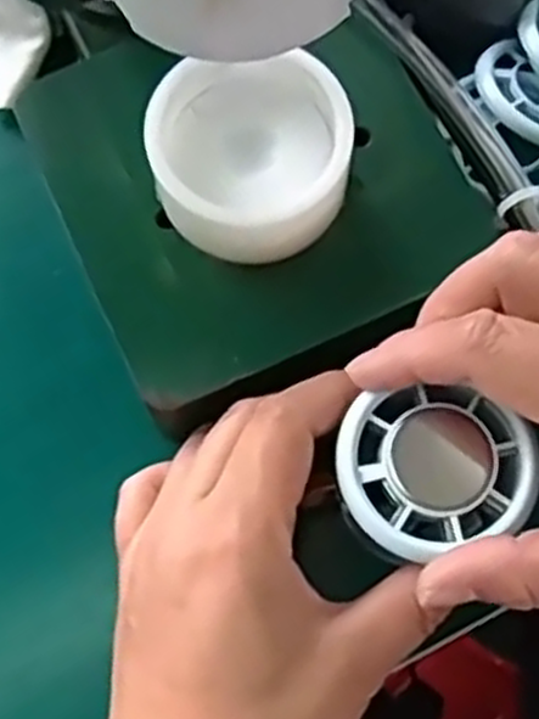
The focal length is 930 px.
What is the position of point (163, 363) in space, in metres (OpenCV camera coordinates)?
(-0.032, 0.001, 0.282)

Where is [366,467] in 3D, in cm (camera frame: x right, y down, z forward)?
(2.7, 3.1, 26.1)

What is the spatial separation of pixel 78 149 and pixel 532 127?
0.524 ft

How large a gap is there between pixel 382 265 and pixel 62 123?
0.112 metres

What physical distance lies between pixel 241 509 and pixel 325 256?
0.090 m

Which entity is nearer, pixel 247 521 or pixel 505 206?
pixel 247 521

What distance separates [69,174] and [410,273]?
11.3cm

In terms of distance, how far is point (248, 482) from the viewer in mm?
248

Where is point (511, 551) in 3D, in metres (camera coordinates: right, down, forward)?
(0.063, 0.050, 0.240)

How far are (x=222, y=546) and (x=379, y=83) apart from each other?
163 mm

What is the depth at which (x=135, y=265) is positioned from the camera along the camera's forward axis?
0.290 metres

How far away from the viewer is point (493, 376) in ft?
0.763

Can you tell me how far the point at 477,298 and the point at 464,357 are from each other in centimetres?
2.1

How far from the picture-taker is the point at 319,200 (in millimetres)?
278

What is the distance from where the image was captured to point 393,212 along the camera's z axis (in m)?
0.297

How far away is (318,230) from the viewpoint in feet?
0.929

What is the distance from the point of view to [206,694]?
23.3 cm

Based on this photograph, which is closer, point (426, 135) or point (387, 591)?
point (387, 591)

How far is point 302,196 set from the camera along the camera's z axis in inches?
10.91

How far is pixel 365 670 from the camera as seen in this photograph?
9.93 inches

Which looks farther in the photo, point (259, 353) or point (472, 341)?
point (259, 353)

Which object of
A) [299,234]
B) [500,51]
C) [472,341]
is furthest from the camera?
[500,51]

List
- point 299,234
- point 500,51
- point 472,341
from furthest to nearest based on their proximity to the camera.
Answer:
point 500,51, point 299,234, point 472,341
